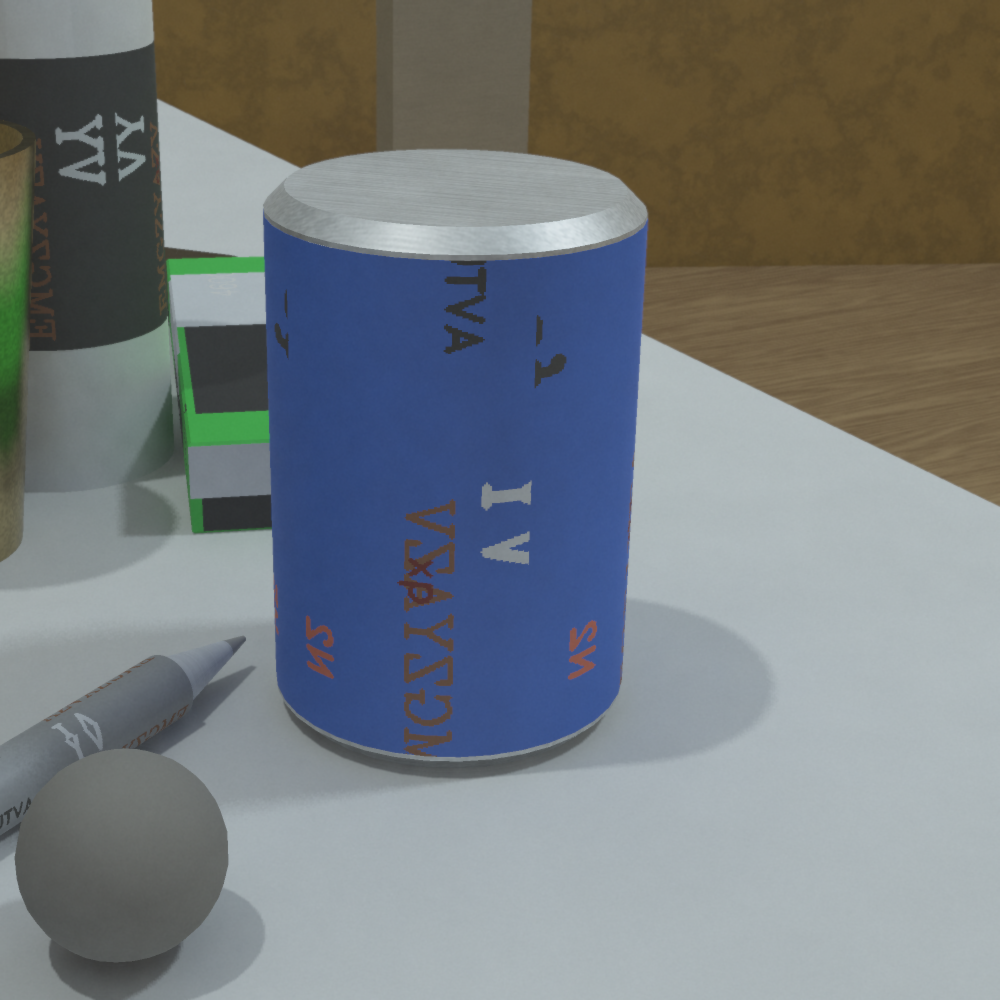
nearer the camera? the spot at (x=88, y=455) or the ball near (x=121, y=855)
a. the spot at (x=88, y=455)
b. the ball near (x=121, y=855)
b.
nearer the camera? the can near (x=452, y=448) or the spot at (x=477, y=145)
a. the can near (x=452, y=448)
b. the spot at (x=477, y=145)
a.
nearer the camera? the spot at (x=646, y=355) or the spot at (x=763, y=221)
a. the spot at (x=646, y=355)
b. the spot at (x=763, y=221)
a.
